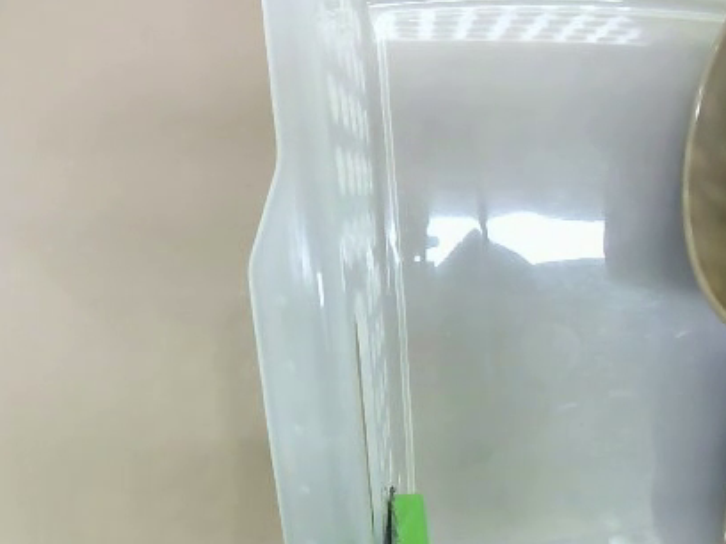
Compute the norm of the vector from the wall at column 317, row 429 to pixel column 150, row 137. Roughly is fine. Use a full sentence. From the wall at column 317, row 429 to pixel column 150, row 137 it is 120 mm.
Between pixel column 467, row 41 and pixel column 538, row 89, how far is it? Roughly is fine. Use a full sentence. In the real scene, pixel column 538, row 89 and pixel column 467, row 41 are separated by 22 mm, point to point.
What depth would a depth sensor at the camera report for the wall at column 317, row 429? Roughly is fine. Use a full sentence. Along the camera's viewing axis, the wall at column 317, row 429 is 89 mm out.
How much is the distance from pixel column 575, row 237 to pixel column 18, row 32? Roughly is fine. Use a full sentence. The estimated distance from pixel column 18, row 32 to pixel column 575, row 237 is 178 mm.
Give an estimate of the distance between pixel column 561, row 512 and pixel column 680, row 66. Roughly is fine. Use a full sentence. The direct distance between pixel column 561, row 512 and pixel column 680, row 66 works out to 134 mm.
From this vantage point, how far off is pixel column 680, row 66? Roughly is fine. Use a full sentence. Pixel column 680, row 66 has a depth from the camera of 153 mm.
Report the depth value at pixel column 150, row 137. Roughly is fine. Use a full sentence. Pixel column 150, row 137 lies at roughly 176 mm from the camera.
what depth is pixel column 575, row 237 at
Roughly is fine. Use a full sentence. The image puts pixel column 575, row 237 at a depth of 169 mm.
